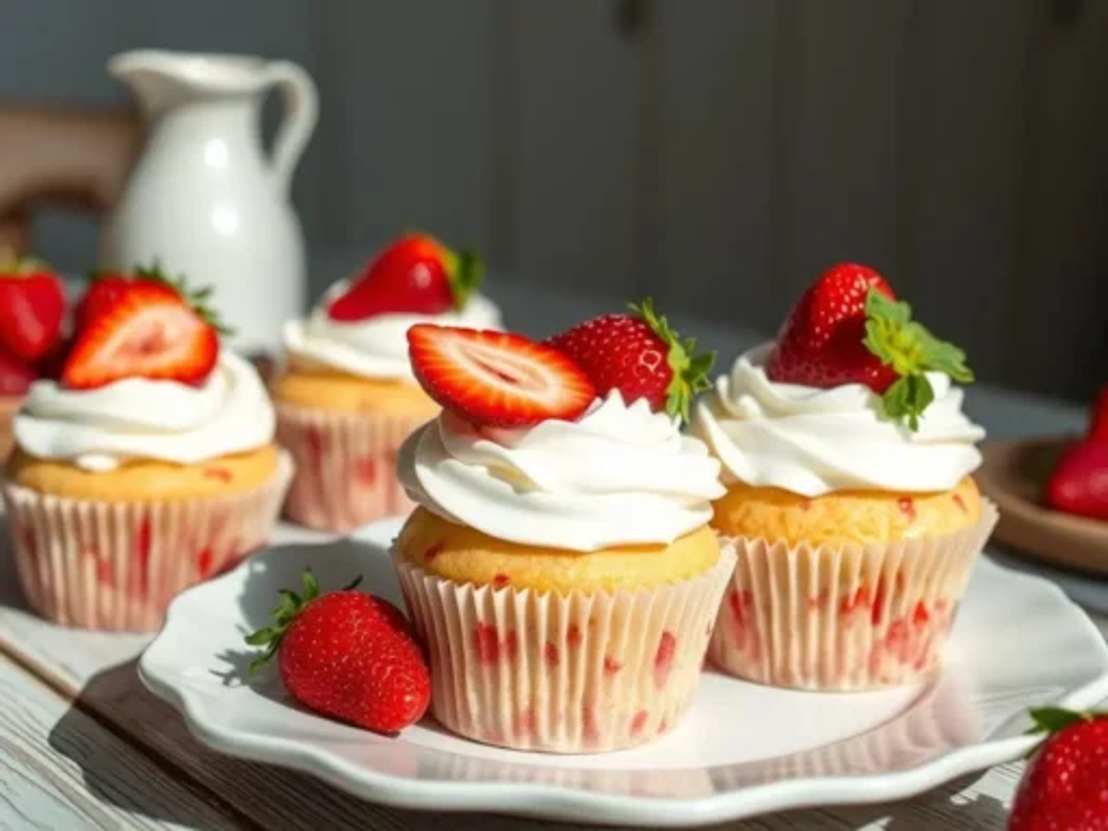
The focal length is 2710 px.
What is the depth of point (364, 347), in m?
0.771
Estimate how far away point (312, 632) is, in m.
0.575
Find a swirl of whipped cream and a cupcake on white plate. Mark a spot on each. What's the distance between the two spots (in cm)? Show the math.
Swirl of whipped cream: pixel (568, 479), depth ~ 58.1 cm
Cupcake on white plate: pixel (845, 494), depth ~ 63.1 cm
Difference across the image ~ 6.5 cm
Depth difference = 63.1 - 58.1 = 5.0 cm
Total distance = sqrt(difference across the image**2 + depth difference**2) = sqrt(6.5**2 + 5.0**2) = 8.2 cm
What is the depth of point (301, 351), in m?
0.776
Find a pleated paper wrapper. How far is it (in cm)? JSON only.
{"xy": [563, 661], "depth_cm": 58.9}
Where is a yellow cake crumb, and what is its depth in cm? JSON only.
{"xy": [550, 563], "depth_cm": 58.2}
